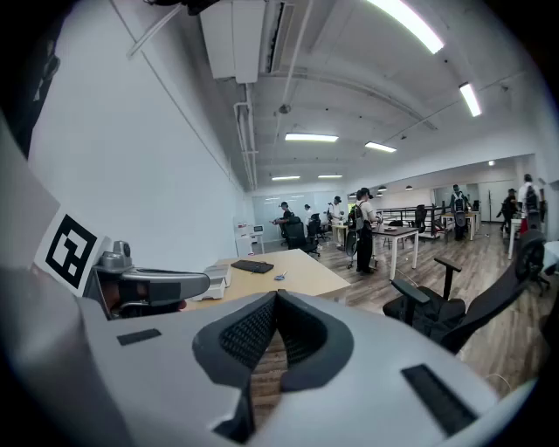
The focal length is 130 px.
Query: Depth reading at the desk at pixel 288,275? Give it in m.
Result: 0.90 meters
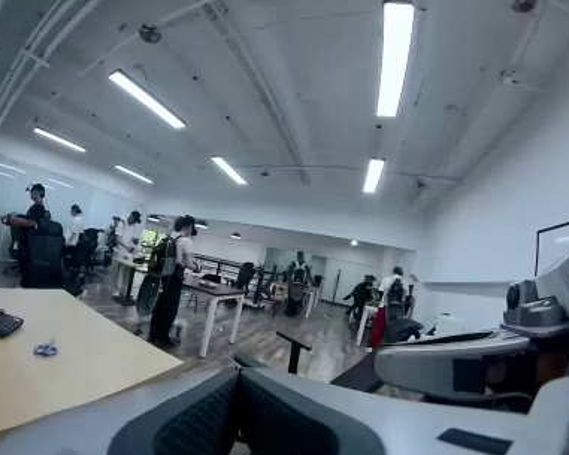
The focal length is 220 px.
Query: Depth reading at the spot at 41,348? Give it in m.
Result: 0.36 meters
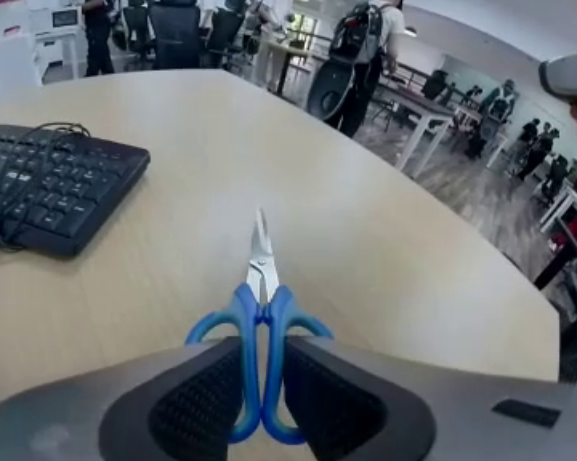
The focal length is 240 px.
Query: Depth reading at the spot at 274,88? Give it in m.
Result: 3.10 meters
